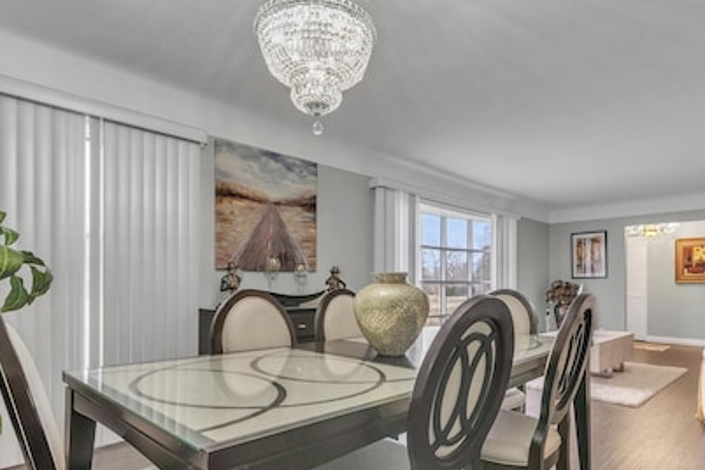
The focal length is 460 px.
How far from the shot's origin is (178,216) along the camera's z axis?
3236mm

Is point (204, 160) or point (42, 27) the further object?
point (204, 160)

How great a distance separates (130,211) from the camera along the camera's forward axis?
3022 millimetres

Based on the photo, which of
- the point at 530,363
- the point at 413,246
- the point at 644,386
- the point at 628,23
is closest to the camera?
the point at 530,363

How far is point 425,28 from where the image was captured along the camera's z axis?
2.50 metres

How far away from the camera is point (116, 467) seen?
7.92 ft

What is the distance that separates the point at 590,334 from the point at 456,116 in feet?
7.77

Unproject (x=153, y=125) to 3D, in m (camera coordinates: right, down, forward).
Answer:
(-1.29, -0.69, 3.13)

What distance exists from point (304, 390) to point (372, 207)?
3564 millimetres

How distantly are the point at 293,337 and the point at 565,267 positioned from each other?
23.3 feet

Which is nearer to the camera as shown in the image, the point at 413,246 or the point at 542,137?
the point at 542,137

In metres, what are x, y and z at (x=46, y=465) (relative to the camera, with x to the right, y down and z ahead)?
(-0.59, 0.45, 0.86)

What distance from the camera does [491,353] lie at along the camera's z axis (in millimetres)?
1175

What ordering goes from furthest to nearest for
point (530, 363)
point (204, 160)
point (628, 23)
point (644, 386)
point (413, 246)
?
point (413, 246), point (644, 386), point (204, 160), point (628, 23), point (530, 363)

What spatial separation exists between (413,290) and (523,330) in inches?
44.3

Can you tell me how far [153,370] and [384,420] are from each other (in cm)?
82

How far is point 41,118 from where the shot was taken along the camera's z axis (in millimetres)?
2720

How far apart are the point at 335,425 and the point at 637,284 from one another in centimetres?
850

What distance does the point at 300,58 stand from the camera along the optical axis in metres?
1.80

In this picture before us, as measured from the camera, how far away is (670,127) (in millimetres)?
3978

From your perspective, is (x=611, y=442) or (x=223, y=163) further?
(x=223, y=163)

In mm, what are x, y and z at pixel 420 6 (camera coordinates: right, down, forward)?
(321, -1057, 2313)

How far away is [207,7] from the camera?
234 cm
